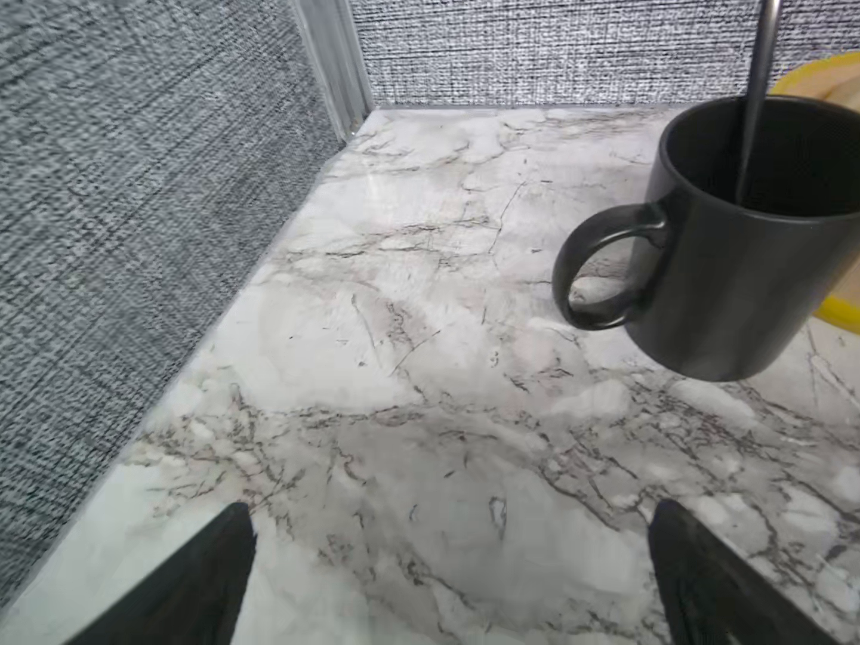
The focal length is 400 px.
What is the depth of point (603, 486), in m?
0.176
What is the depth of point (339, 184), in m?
0.350
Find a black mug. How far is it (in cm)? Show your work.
Location: (734, 270)
Opposite edges: (654, 164), (821, 300)
Size in the image = √((821 − 654)² + (300 − 164)²) = 215 px
Real size ≈ 8.0 cm
Distance from the camera = focal length × real size ÷ size in the image = 400 × 8.0 ÷ 215 = 14.9 cm
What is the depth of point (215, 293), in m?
0.336
